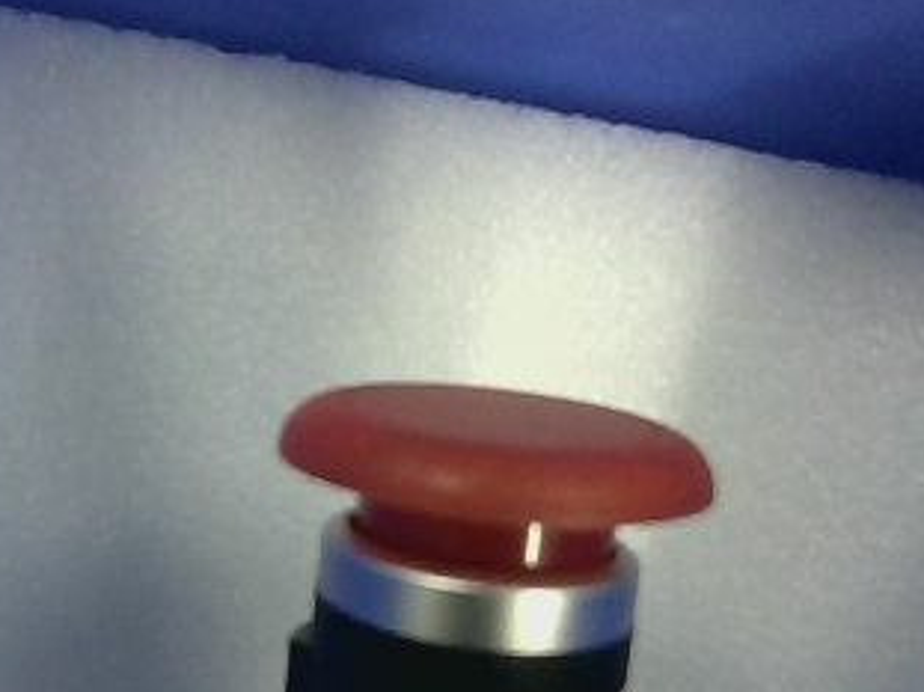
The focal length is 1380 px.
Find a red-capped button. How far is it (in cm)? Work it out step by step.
Location: (500, 479)
Endpoints: (290, 460), (710, 501)
Apparent size = sqrt((710 - 290)**2 + (501 - 460)**2) = 422 px
Actual size ~ 4.0 cm
Depth = focal length * actual size / apparent size = 1380 * 4.0 / 422 = 13.1 cm
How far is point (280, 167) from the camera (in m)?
0.167
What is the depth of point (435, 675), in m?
0.125
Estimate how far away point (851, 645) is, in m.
0.174
